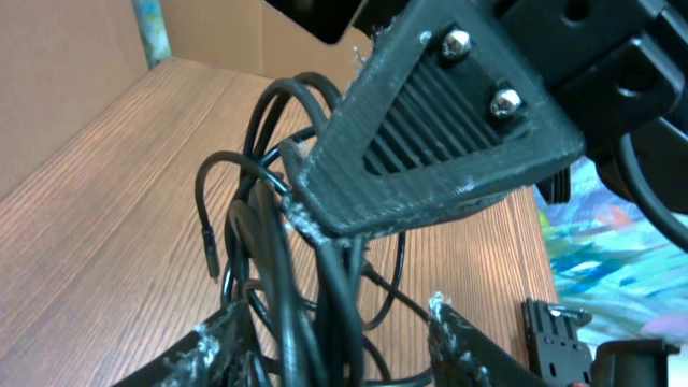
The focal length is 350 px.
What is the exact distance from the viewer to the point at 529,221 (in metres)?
0.597

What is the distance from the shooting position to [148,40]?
2.336 feet

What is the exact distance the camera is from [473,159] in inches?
3.25

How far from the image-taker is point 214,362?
7.3cm

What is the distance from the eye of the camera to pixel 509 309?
1.585ft

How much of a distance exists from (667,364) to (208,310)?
45.0 cm

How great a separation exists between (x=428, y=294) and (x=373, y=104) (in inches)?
17.49

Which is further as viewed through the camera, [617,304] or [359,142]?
[617,304]

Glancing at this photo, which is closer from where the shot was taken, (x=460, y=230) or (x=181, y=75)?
(x=460, y=230)

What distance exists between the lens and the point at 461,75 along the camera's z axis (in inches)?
3.61

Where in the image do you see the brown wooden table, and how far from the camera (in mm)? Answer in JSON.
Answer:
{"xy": [108, 215], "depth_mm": 489}

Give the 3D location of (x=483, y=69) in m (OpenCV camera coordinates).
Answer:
(0.036, -0.033, 0.091)

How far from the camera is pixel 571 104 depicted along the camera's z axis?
93mm

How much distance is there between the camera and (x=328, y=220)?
6.7cm

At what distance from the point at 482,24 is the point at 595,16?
0.026 m

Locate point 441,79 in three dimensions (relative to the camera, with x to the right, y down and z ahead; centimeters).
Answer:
(2.5, -3.0, 9.1)

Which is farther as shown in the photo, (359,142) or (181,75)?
(181,75)

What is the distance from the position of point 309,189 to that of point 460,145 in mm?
41
